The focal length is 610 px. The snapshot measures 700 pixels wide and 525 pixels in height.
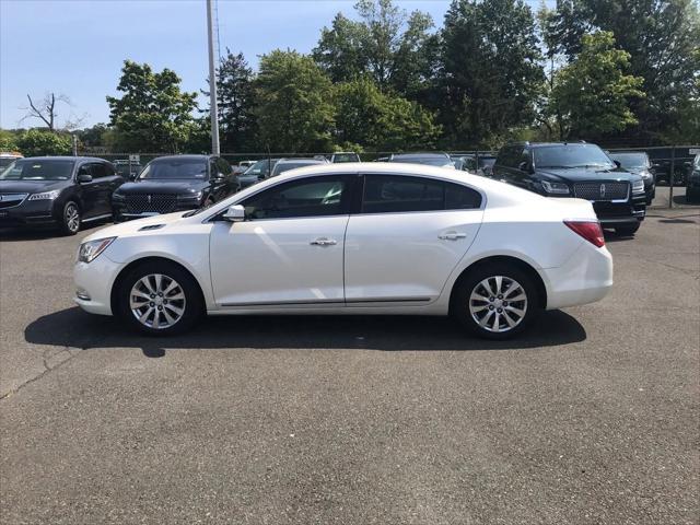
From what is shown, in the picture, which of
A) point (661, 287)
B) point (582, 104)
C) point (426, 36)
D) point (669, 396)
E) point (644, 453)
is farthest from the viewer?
point (426, 36)

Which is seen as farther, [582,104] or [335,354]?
[582,104]

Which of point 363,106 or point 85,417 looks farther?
point 363,106

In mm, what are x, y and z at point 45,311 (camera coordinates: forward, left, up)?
(6672, 3355, -536)

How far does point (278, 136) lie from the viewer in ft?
148

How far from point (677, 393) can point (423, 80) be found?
62316 millimetres

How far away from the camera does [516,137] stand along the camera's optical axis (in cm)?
5838

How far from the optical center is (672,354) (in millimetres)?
5211

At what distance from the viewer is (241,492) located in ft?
10.3

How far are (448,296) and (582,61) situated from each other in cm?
3943

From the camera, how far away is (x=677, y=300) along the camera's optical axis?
23.4ft

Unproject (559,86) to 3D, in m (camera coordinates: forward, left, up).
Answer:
(40.75, -14.09, 11.81)

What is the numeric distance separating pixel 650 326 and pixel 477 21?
196ft

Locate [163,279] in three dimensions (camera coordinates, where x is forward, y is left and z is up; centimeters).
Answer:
(560, 172, -16)

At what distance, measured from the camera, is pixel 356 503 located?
3.03 meters

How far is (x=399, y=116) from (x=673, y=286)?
131 feet

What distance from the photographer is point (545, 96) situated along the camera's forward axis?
5744 centimetres

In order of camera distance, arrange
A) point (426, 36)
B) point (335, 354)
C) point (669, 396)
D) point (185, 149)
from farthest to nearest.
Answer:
1. point (426, 36)
2. point (185, 149)
3. point (335, 354)
4. point (669, 396)

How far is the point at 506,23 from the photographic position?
61.7 meters

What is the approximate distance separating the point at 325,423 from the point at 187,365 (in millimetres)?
1575

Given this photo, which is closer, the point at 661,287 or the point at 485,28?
the point at 661,287

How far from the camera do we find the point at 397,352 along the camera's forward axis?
525 cm

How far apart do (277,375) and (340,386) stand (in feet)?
1.79
